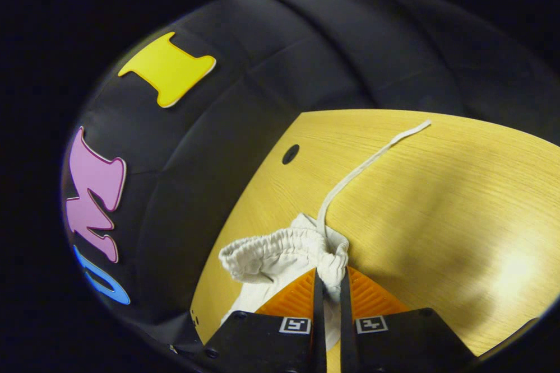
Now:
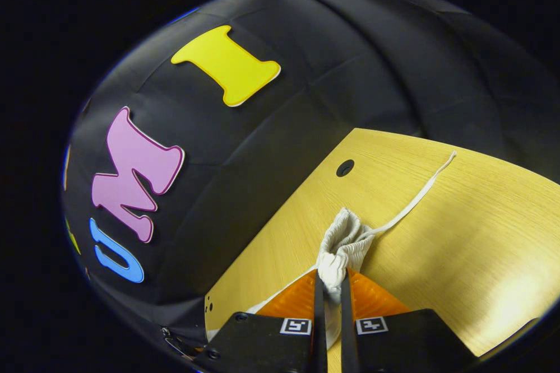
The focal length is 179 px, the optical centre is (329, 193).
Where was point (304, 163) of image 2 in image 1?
[250, 156]
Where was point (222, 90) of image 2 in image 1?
[156, 93]
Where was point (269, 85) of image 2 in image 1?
[204, 79]
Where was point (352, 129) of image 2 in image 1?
[298, 114]
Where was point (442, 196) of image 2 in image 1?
[398, 167]
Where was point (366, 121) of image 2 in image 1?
[313, 104]
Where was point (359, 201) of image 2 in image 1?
[304, 187]
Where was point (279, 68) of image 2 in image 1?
[214, 61]
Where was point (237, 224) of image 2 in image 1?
[194, 232]
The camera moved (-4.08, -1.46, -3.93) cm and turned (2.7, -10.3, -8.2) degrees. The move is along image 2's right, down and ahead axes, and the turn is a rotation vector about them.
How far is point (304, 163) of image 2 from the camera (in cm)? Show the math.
In image 1: (250, 156)
Lens distortion: too large to triangulate
Depth by eye: about 50.3 cm
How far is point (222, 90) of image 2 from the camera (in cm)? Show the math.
In image 1: (156, 93)
Lens distortion: too large to triangulate
Depth by eye: about 29.0 cm
